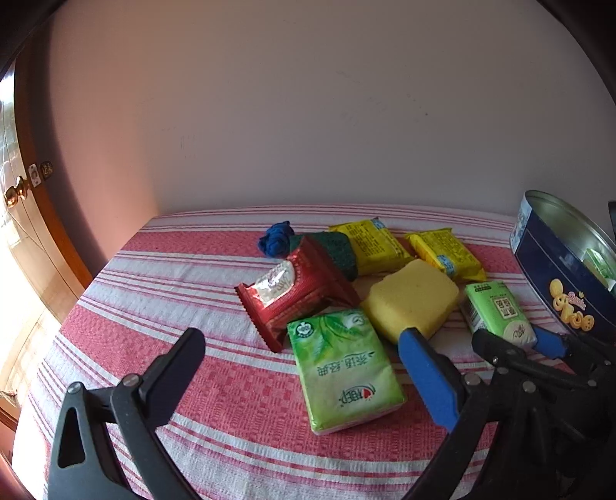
Prompt: Compute the depth of the bigger green tissue pack at (345, 372) in camera coordinates. (in millimeters) A rough figure will do. Just the number.
Response: 118

Prompt: What's the z-distance of the spot at pixel (184, 189) from the camera in millimeters? A rough figure will do. Just the number.
Response: 366

Prompt: Tell me the distance from the camera to the spot at pixel (256, 124). (in millimeters) A rough figure will do. Just the number.
Response: 285

Prompt: What's the depth of the spot at pixel (301, 179) in this frame in millimeters? A rough figure will do. Just the number.
Response: 332

